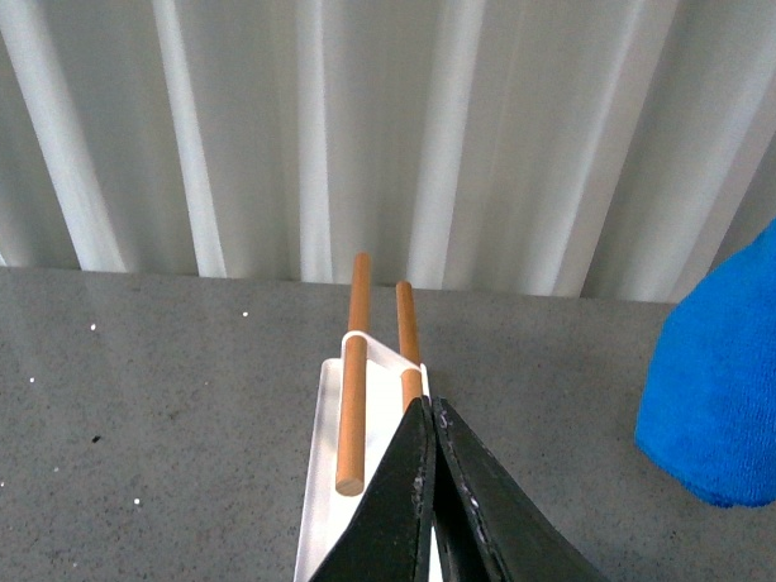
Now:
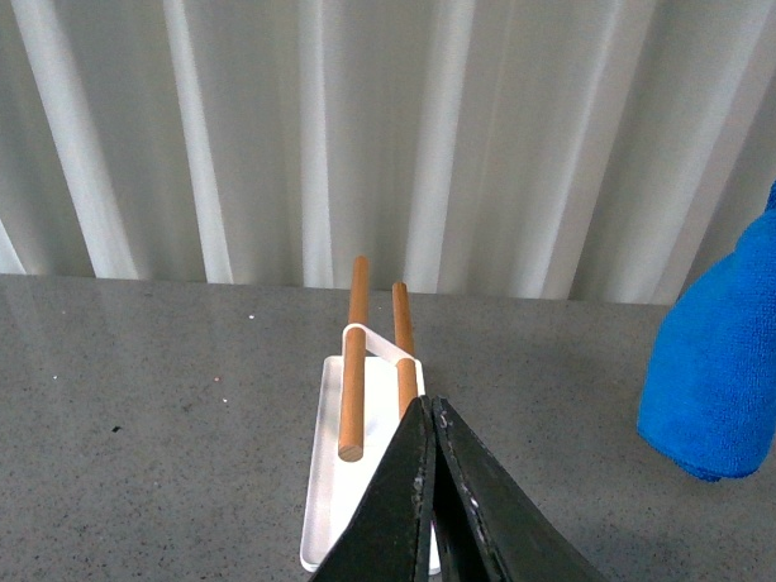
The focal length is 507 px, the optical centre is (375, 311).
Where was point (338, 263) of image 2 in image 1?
[338, 257]
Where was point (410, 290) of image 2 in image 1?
[415, 287]
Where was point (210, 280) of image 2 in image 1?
[202, 273]
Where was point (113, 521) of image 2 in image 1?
[88, 546]
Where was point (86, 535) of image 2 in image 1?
[58, 562]
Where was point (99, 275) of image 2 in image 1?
[84, 267]
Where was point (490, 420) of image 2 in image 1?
[500, 431]
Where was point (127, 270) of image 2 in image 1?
[114, 262]
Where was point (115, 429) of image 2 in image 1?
[95, 439]
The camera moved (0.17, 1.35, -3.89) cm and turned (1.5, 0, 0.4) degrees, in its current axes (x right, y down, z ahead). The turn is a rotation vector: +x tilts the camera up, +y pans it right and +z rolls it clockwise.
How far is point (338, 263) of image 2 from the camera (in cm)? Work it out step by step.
In image 1: (338, 257)
Lens distortion: small
Without the rotation = (338, 257) rotated by (-1.5, 0, -0.4) degrees = (338, 271)
Disparity in y = 271 - 263 = 8 px, too small to triangulate
Depth by eye ~ 70.0 cm
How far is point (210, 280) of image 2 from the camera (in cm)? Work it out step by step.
In image 1: (202, 273)
Lens distortion: small
Without the rotation = (202, 273) rotated by (-1.5, 0, -0.4) degrees = (202, 288)
Disparity in x = 202 - 210 = -8 px, too small to triangulate
Depth by eye ~ 72.6 cm
